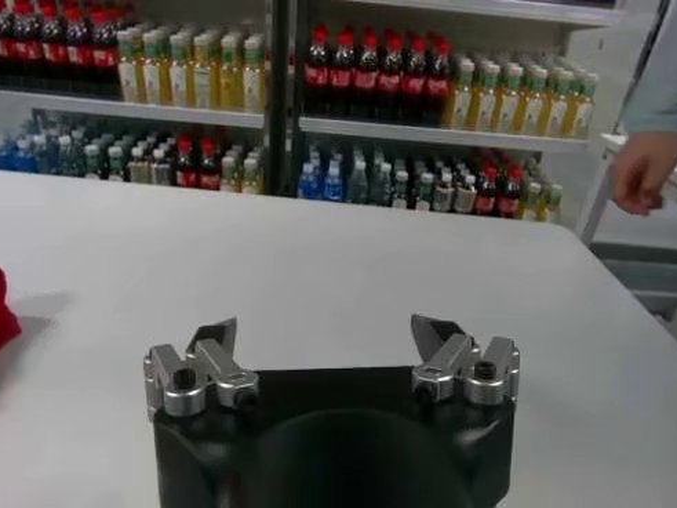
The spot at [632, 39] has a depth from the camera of 1.20 m.
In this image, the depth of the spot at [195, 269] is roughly 0.46 m.
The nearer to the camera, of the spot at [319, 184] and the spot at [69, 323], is the spot at [69, 323].
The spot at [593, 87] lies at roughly 1.31 m from the camera.
